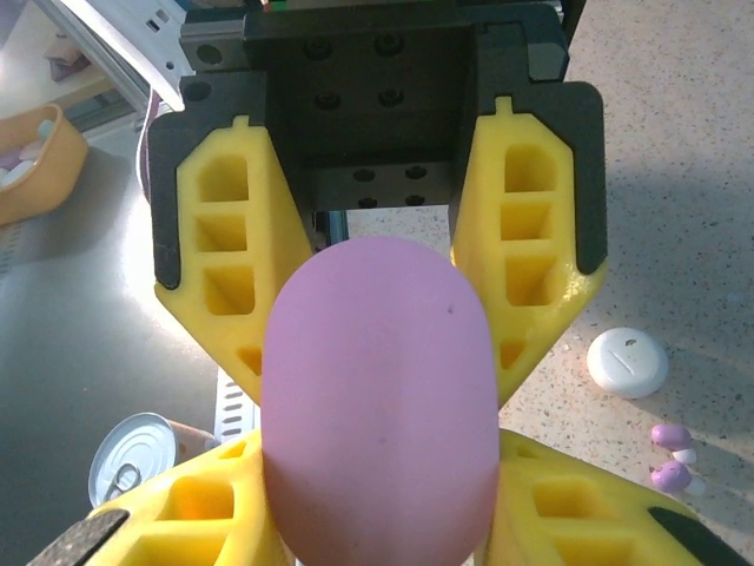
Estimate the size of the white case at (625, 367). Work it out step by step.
Physical size ≈ 4.8 cm
Edge pixels: (615, 393), (641, 330)
Apparent size = √((641 − 615)² + (393 − 330)²) = 68 px
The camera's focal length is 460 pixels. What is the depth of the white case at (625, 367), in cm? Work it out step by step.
Depth = focal length × physical size / apparent size = 460 × 4.8 / 68 = 32.5 cm
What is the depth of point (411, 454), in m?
0.07
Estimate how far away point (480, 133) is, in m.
0.09
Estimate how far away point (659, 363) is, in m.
0.30
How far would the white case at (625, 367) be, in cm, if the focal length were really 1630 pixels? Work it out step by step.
Depth = focal length × physical size / apparent size = 1630 × 4.8 / 68 = 115.1 cm
